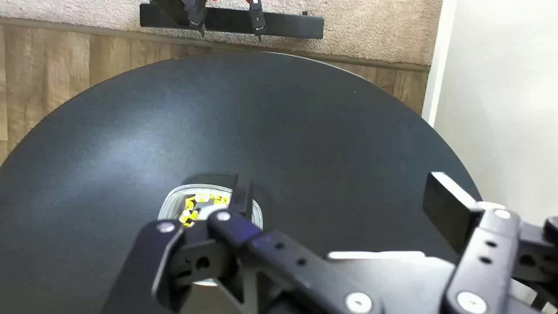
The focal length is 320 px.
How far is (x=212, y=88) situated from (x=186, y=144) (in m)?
0.110

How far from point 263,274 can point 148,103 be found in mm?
541

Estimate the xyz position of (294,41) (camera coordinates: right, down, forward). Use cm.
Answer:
(6.2, -53.6, 146.2)

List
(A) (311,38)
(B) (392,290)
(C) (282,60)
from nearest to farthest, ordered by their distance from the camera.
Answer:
(B) (392,290) < (C) (282,60) < (A) (311,38)

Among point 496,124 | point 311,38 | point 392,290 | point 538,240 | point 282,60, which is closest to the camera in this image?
point 392,290

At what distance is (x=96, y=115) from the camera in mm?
562

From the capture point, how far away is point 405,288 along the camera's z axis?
0.085 m

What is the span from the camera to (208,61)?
56.1cm

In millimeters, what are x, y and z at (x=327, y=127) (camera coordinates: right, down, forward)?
(85, -58, 589)

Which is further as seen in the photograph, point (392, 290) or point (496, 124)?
point (496, 124)

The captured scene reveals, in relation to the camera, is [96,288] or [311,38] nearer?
[96,288]

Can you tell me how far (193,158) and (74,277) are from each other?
0.316 m

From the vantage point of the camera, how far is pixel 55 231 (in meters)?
0.581

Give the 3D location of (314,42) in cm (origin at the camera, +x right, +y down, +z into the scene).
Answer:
(15.6, -53.4, 146.8)

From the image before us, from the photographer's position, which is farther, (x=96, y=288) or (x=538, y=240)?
(x=96, y=288)

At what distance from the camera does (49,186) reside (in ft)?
1.875

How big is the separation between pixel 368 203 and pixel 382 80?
1.062m

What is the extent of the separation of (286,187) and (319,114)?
149 millimetres

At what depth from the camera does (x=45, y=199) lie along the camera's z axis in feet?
1.883

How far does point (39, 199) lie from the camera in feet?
1.881

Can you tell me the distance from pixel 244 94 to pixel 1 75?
1.431m

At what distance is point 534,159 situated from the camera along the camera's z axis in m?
0.948

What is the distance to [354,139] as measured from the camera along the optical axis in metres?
0.595
